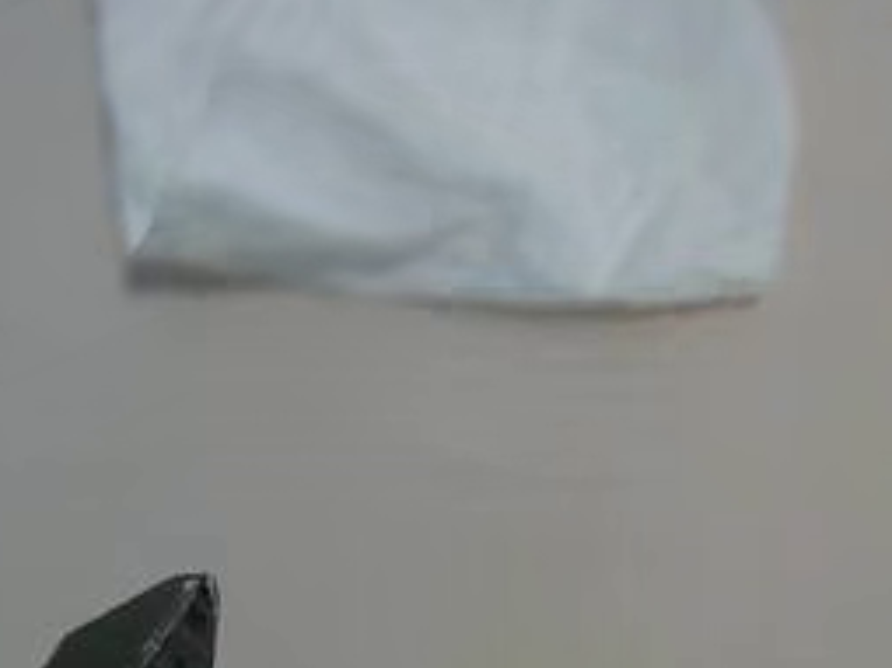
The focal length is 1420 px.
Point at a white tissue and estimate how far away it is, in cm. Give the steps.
Pixel: (393, 71)
Edges: (107, 96), (776, 33)
Size in the image = √((776 − 107)² + (96 − 33)²) = 672 px
Physical size ≈ 11.9 cm
Distance from the camera = focal length × physical size ÷ size in the image = 1420 × 11.9 ÷ 672 = 25.1 cm
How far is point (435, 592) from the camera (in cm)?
20.5
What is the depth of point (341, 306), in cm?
23.1
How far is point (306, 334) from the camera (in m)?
0.230
